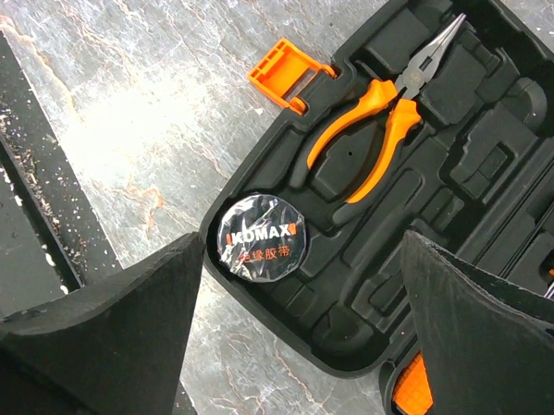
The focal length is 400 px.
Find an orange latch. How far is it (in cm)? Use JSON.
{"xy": [286, 67], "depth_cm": 26.6}
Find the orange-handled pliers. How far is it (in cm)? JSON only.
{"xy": [384, 91], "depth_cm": 25.3}
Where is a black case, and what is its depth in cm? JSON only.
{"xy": [496, 175], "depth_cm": 26.8}
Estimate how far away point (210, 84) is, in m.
0.264
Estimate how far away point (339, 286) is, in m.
0.267
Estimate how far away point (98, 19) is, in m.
0.254
